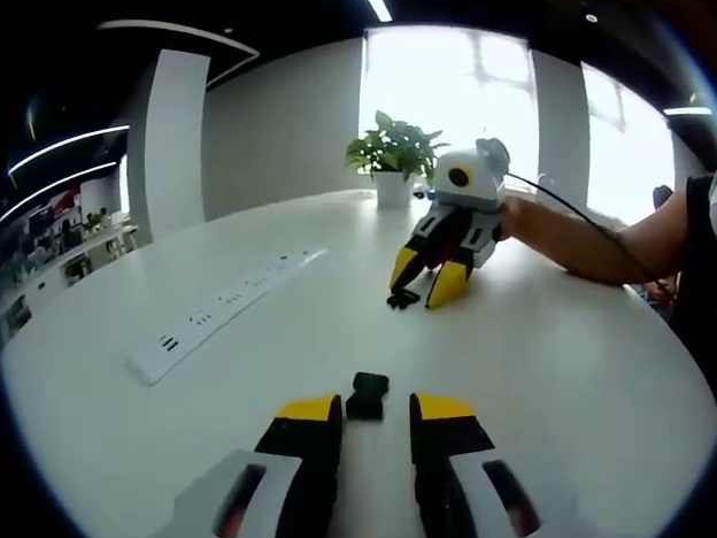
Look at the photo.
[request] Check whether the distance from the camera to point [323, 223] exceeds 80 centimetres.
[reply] No
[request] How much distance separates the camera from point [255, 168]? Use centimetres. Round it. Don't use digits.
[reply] Two hundred forty centimetres
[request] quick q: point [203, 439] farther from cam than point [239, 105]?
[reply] No
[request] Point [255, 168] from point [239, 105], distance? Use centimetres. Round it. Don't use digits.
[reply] Ninety centimetres
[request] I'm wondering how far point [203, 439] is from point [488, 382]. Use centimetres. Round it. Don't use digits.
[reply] Seventeen centimetres
